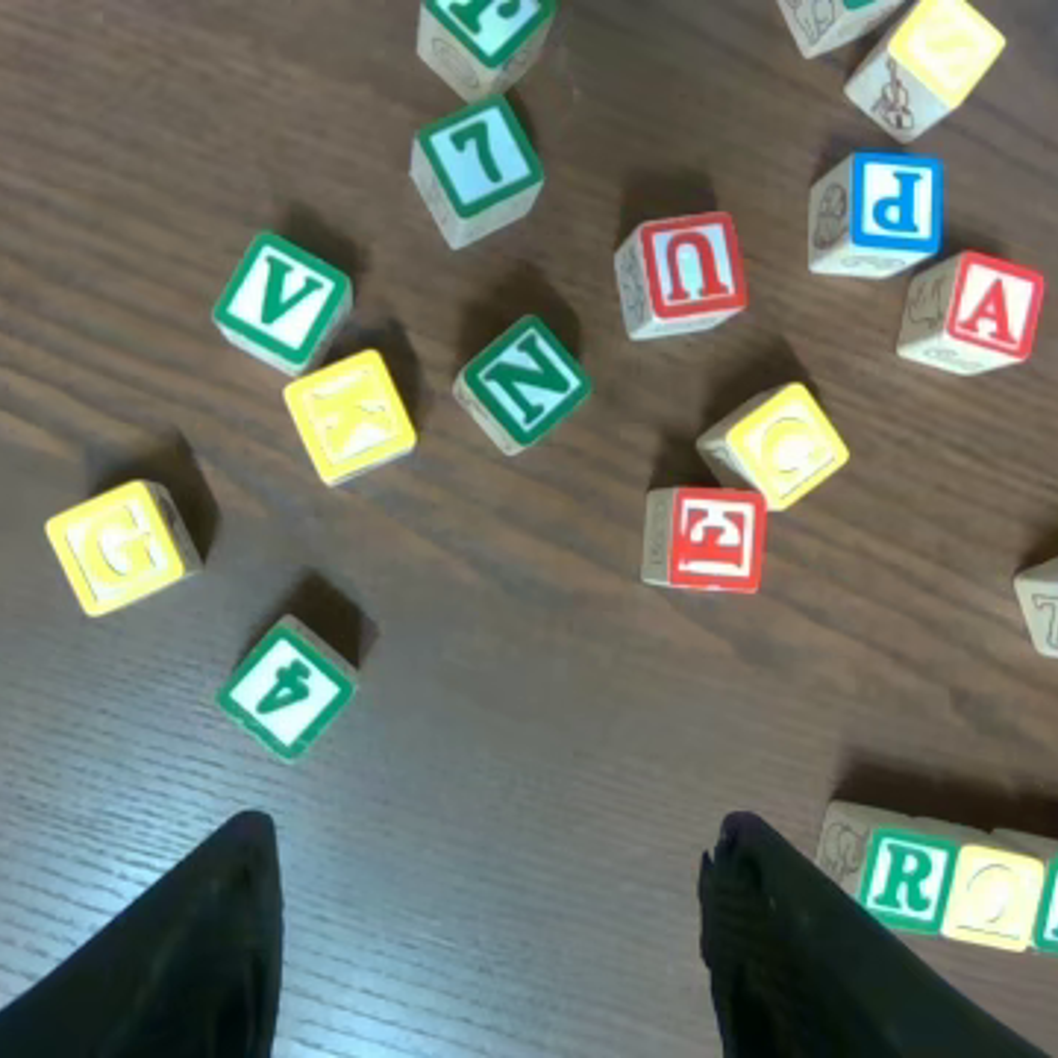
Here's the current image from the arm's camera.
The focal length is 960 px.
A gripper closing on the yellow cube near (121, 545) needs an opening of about 0.034m.
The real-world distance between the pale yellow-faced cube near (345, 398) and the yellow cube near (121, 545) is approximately 0.075m.
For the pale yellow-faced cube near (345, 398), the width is 0.029m.
